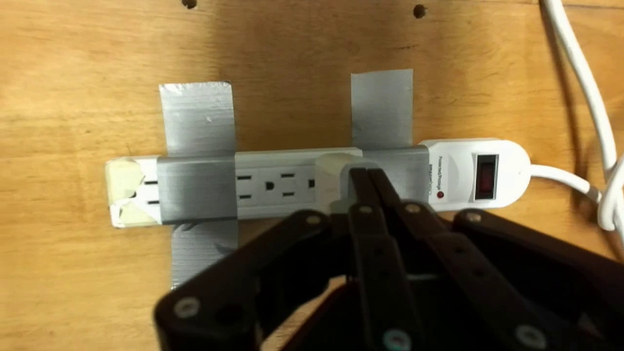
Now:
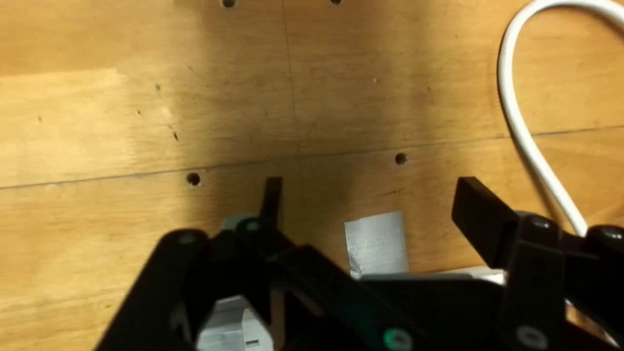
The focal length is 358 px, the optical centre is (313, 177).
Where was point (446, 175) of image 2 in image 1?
[465, 37]
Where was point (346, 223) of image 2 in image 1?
[353, 75]
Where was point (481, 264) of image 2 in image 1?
[486, 136]
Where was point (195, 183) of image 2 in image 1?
[190, 6]
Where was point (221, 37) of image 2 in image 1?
out of view
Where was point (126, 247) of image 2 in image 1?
[110, 68]
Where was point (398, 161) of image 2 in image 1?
[416, 13]
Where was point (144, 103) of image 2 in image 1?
out of view
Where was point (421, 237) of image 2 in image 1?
[430, 101]
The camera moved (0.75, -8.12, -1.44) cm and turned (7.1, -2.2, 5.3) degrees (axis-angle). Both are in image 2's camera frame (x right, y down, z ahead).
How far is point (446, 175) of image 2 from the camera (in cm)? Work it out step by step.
In image 1: (465, 37)
Lens distortion: small
Corrected for the turn = (465, 37) rotated by (-7.1, 2.2, -5.3) degrees = (463, 71)
Parallax in y = 71 - 175 = -104 px
Pixels from centre = 71 - 177 = -106 px
Depth = (focal length * move down - pixels from centre * move ahead) / parallax = (358 * (-8.12) - (-106) * (-1.44)) / (-104) = (-2906.96 - 152.64) / (-104) = -3059.6 / (-104) = 29.4 cm
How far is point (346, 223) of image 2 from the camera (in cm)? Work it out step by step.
In image 1: (353, 75)
Lens distortion: small
Corrected for the turn = (353, 75) rotated by (-7.1, 2.2, -5.3) degrees = (358, 117)
Parallax in y = 117 - 223 = -106 px
Pixels from centre = 117 - 177 = -60 px
Depth = (focal length * move down - pixels from centre * move ahead) / parallax = (358 * (-8.12) - (-60) * (-1.44)) / (-106) = (-2906.96 - 86.4) / (-106) = -2993.36 / (-106) = 28.2 cm
